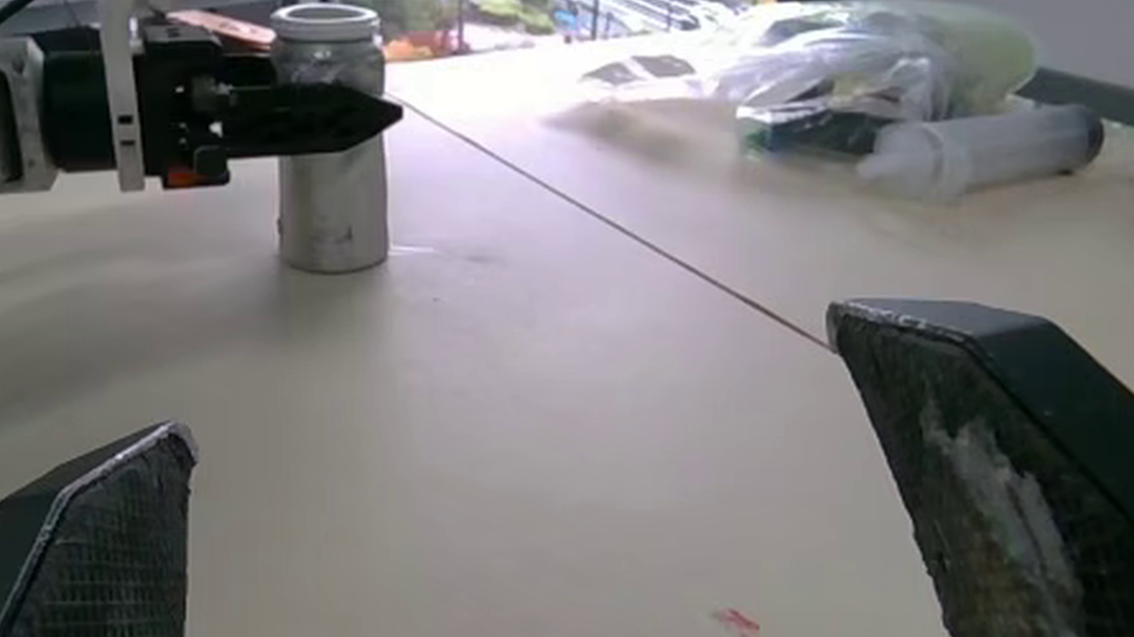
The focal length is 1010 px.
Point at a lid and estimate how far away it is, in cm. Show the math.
Pixel: (307, 24)
Endpoints: (273, 22), (378, 22)
Span in pixels = 378 - 273 = 105 px
True span ≈ 4.2 cm
Depth = focal length × true span / span in pixels = 1010 × 4.2 / 105 = 40.4 cm
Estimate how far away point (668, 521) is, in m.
0.307
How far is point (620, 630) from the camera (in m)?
0.261
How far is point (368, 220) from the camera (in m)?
0.444
